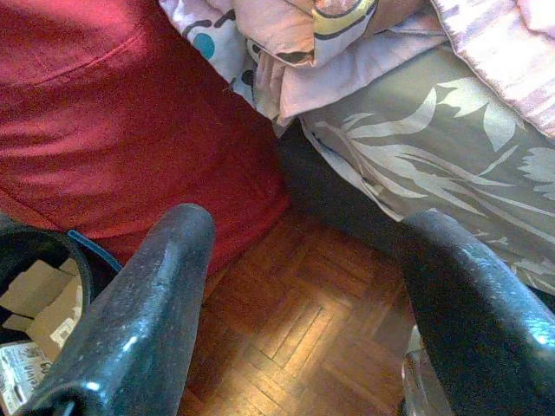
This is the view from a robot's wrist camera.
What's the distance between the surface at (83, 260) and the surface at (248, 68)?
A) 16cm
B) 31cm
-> B
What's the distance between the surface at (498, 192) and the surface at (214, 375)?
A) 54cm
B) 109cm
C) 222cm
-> A
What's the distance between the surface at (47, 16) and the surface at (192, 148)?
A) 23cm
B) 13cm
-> A
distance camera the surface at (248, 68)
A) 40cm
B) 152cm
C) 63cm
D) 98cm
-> A
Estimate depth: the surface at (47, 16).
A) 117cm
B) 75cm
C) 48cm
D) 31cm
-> D
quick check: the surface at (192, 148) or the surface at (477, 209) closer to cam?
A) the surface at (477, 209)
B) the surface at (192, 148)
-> A
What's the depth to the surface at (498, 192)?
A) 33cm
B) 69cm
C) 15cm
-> A
